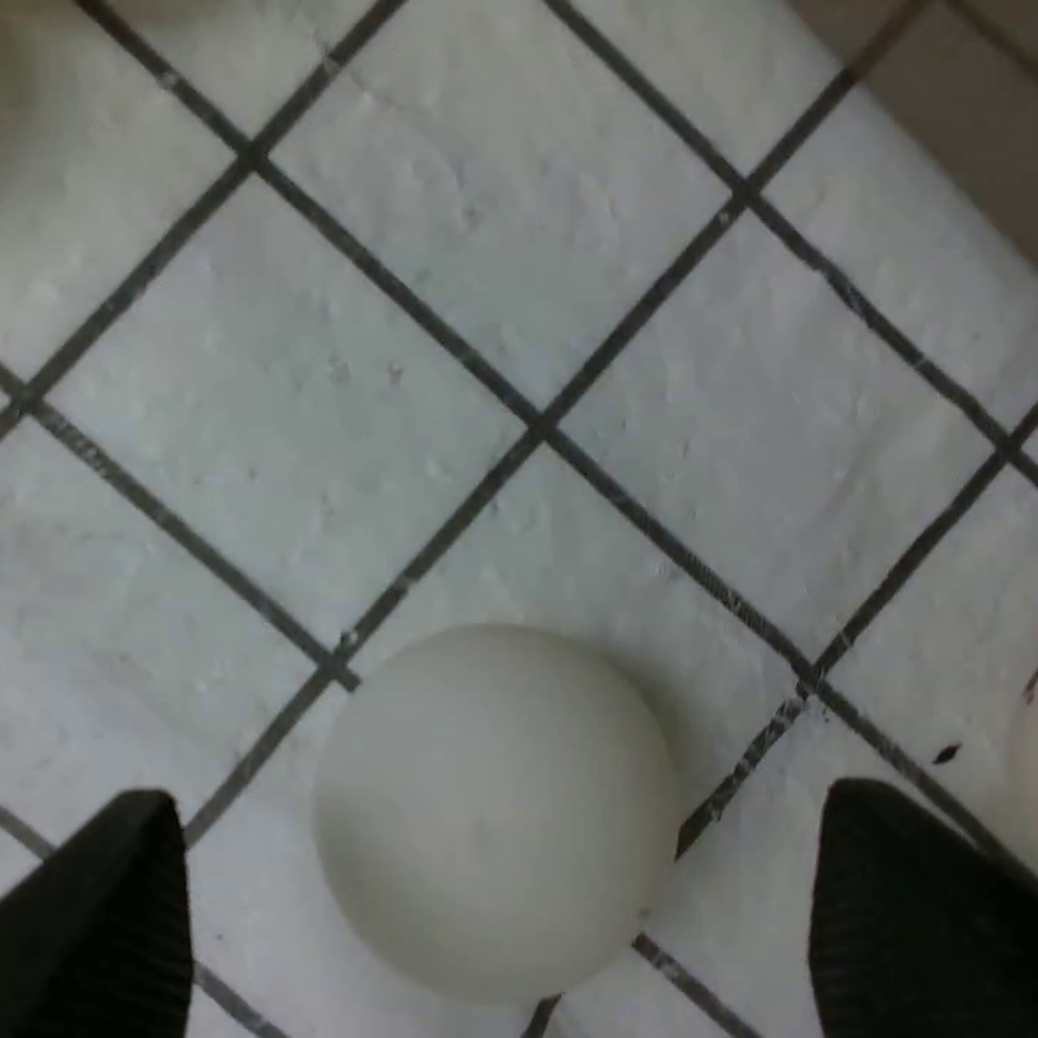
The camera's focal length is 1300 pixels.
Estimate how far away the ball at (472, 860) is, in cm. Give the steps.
Real span ≈ 4.4 cm
Edge pixels: (418, 980), (571, 643)
Span in pixels = √((571 − 418)² + (980 − 643)²) = 370 px
Distance from the camera = focal length × real span / span in pixels = 1300 × 4.4 / 370 = 15.5 cm
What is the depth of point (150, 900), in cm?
10.4
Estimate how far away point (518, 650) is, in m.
0.158
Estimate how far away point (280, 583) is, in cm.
15.9
